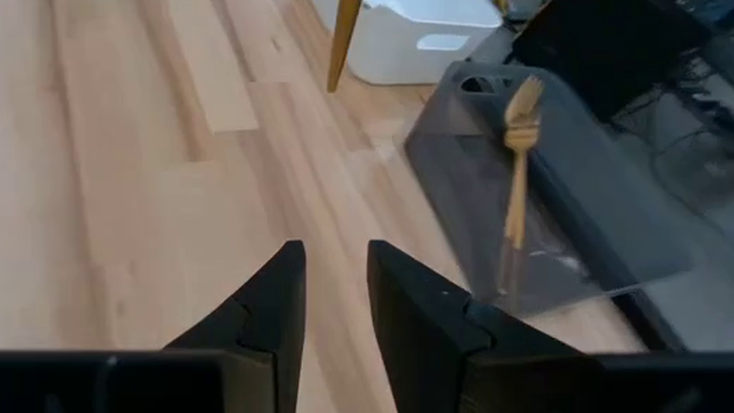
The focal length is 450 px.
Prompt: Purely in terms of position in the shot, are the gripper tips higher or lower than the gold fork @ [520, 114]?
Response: lower

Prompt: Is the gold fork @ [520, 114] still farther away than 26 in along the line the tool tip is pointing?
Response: no

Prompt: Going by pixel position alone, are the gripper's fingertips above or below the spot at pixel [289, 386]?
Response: above

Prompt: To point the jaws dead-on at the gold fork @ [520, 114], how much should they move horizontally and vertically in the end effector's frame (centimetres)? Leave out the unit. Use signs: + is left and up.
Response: -18.1, -3.1

